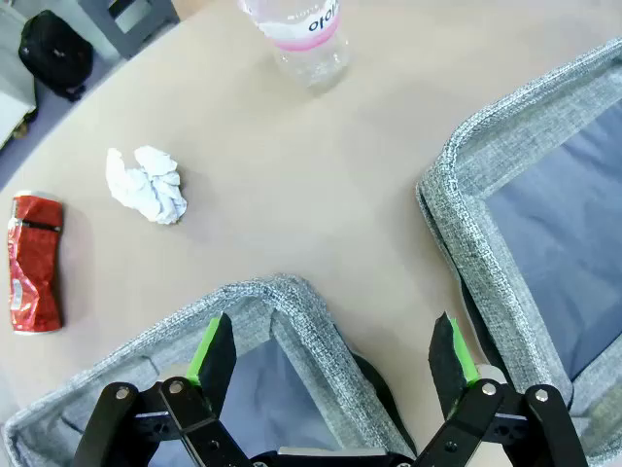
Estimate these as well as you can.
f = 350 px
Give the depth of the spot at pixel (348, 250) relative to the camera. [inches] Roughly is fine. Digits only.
9
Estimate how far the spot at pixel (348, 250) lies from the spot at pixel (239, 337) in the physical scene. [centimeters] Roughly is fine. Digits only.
9
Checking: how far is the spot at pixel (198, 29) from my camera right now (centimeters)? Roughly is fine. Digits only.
28
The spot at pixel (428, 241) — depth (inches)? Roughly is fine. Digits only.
9
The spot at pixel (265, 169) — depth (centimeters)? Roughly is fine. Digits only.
25
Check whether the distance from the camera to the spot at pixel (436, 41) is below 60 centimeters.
yes
